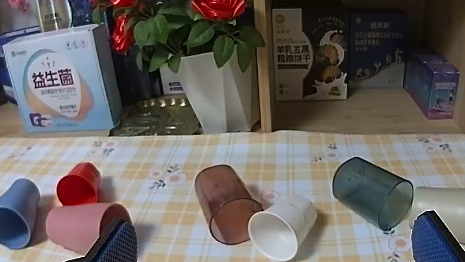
> Do you know how wide the white cup at [278, 229] is? Measure in mm.
~58 mm
> Measure longest side of the white cup at [278, 229]. Measure in mm.
~82 mm
> Can u tell how long the translucent brown cup at [225, 200] is
Measure in mm.
~106 mm
> between the translucent brown cup at [225, 200] and the red cup at [77, 189] which is further from camera
the red cup
> Guess how far the white cup at [278, 229] is from the lens. Measure in mm.
~423 mm
